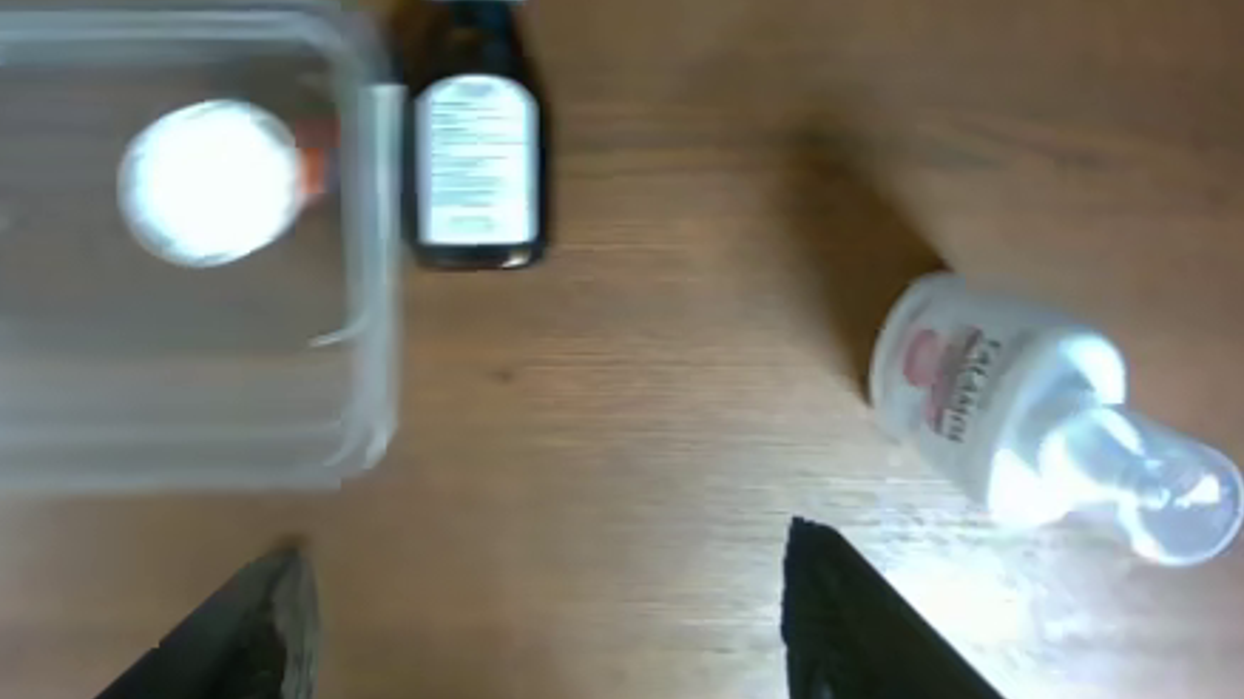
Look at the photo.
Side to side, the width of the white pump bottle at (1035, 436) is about 2 in.
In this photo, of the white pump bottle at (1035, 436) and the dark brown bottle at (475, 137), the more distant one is the dark brown bottle.
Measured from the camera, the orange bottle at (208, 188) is 8 in away.
